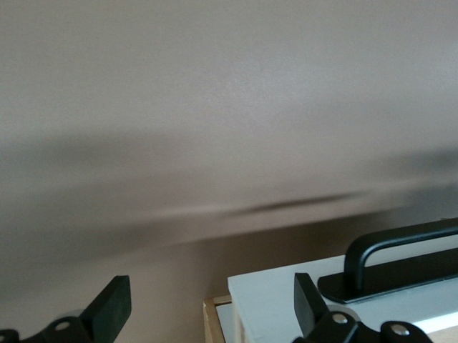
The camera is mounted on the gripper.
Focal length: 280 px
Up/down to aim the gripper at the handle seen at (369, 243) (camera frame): up
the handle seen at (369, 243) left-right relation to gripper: right
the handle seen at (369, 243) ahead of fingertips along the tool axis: 0.027 m
